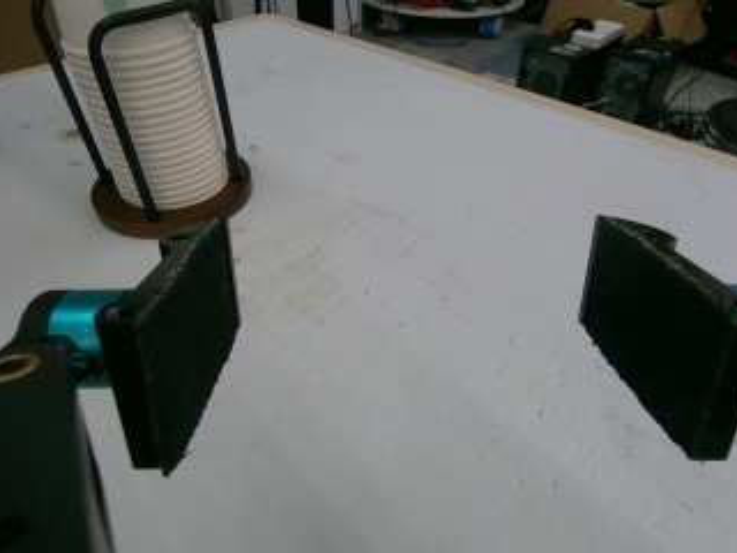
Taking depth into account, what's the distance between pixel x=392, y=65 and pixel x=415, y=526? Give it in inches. 19.5 inches.
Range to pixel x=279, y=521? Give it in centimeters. 18.8 centimeters.
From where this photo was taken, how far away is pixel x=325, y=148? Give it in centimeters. 40.9 centimeters.
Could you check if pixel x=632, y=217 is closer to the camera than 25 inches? Yes.
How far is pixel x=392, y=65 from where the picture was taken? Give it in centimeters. 55.8 centimeters.
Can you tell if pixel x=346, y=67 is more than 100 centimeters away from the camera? No.
